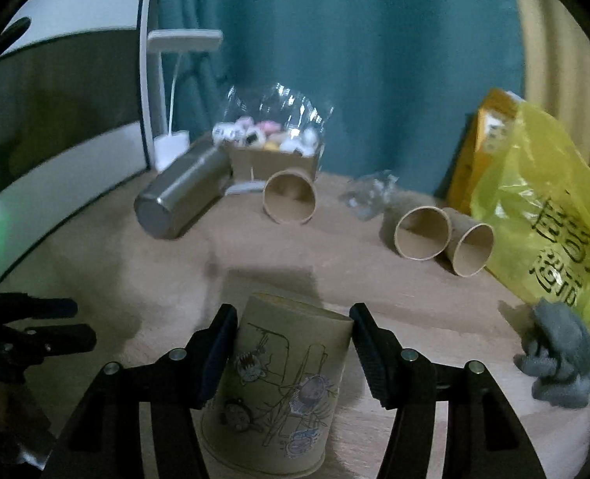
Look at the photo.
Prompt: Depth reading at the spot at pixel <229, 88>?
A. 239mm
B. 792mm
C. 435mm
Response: C. 435mm

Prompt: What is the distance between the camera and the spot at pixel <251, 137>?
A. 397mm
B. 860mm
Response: A. 397mm

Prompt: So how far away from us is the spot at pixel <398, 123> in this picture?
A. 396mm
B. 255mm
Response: A. 396mm

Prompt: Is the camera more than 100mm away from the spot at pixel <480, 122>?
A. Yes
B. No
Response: A. Yes

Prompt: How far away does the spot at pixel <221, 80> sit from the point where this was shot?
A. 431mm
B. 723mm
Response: A. 431mm

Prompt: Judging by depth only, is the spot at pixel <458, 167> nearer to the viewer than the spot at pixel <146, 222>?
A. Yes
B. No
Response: B. No

